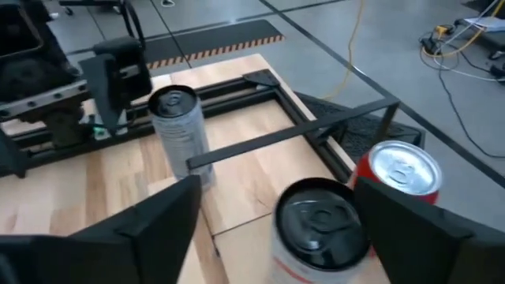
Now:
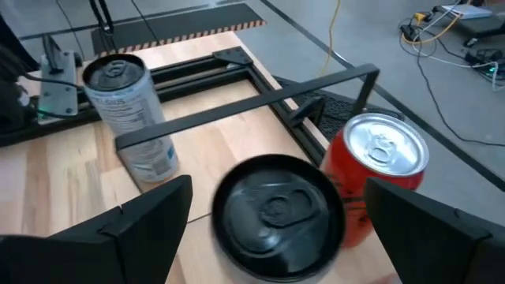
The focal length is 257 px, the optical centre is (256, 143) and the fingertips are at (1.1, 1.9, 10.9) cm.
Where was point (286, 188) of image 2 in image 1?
[328, 204]
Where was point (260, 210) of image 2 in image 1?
[310, 219]
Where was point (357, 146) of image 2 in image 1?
[380, 169]
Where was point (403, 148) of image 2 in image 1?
[420, 171]
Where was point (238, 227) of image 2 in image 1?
[294, 231]
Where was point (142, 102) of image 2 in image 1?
[193, 126]
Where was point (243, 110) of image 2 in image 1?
[281, 139]
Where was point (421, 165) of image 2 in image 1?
[436, 186]
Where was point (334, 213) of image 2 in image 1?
[364, 224]
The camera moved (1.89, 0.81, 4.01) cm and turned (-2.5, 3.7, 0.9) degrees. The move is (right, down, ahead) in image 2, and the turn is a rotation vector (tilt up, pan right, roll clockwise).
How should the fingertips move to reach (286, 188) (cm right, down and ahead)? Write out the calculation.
In image 1: (328, 204)
Lens distortion: small
Without the rotation = (328, 204) rotated by (2.5, -3.7, -0.9) degrees = (311, 190)
Shift in x = 311 - 286 = 25 px
Pixels from centre = 311 - 256 = 55 px
Depth = (focal length * move right - pixels from centre * move ahead) / shift = (257 * 1.89 - 55 * 4.01) / 25 = (485.73 - 220.55) / 25 = 265.18 / 25 = 10.6 cm
Right of the camera = (x - centre x) * depth / focal length = (286 - 256) * 10.6 / 257 = 1.2 cm
Down from the camera = (y - centre y) * depth / focal length = (188 - 143) * 10.6 / 257 = 1.9 cm
From the fingertips = (right, down, depth) - fingertips = (1.2, 1.9, 10.6) - (1.1, 1.9, 10.9) = (0.1, 0.0, -0.3) cm
Would the fingertips close on that exact spot? yes
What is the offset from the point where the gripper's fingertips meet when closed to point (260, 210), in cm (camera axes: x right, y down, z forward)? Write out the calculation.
In image 1: (310, 219)
Lens distortion: small
Without the rotation = (310, 219) rotated by (2.5, -3.7, -0.9) degrees = (293, 205)
Shift in x = 293 - 260 = 33 px
Pixels from centre = 293 - 256 = 37 px
Depth = (focal length * move right - pixels from centre * move ahead) / shift = (257 * 1.89 - 37 * 4.01) / 33 = (485.73 - 148.37) / 33 = 337.36 / 33 = 10.2 cm
Right of the camera = (x - centre x) * depth / focal length = (260 - 256) * 10.2 / 257 = 0.2 cm
Down from the camera = (y - centre y) * depth / focal length = (210 - 143) * 10.2 / 257 = 2.7 cm
From the fingertips = (right, down, depth) - fingertips = (0.2, 2.7, 10.2) - (1.1, 1.9, 10.9) = (-0.9, 0.8, -0.7) cm
Would the fingertips close on that exact spot? yes
